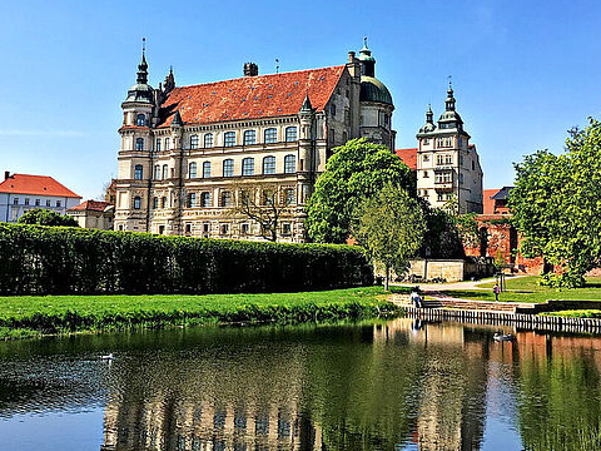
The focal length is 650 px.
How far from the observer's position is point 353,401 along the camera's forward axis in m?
14.2

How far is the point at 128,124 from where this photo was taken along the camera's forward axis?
77.3 m

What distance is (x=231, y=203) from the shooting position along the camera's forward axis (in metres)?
72.8

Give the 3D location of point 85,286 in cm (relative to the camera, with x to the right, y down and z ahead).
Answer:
(-1124, 318, 3374)

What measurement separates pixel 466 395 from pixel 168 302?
18845mm

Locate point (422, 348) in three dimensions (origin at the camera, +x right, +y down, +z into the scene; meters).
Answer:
(4.36, 4.41, 23.29)

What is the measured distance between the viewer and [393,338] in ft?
86.2

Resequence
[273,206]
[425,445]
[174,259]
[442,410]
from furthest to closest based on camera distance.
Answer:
[273,206] → [174,259] → [442,410] → [425,445]

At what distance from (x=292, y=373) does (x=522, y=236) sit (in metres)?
43.3

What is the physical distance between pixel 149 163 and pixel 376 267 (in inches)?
1322

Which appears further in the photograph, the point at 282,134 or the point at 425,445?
the point at 282,134

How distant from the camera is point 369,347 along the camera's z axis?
76.0ft

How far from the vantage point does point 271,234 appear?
6964cm

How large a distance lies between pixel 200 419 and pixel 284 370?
565 centimetres

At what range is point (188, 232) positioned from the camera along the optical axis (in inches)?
2931

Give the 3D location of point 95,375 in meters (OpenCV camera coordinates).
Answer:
(-5.20, 3.80, 16.38)

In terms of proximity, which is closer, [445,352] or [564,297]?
[445,352]

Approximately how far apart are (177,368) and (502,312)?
2252 centimetres

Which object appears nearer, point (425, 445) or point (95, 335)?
point (425, 445)

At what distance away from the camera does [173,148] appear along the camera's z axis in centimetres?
7589

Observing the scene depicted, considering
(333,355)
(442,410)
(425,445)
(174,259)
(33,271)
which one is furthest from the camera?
(174,259)

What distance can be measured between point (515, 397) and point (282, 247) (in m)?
32.5

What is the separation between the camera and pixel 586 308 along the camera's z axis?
115 feet
